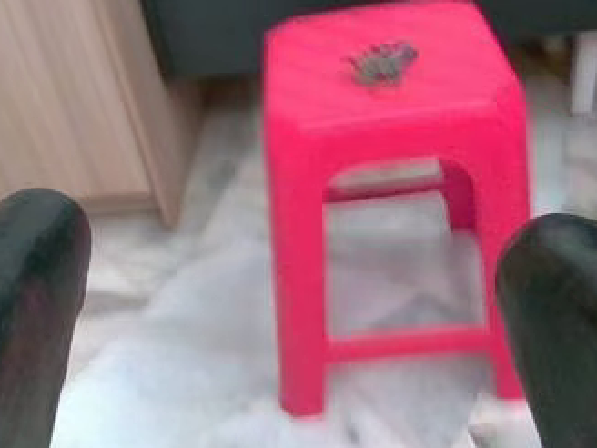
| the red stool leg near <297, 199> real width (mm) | 59 |
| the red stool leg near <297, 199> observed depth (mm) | 792 |
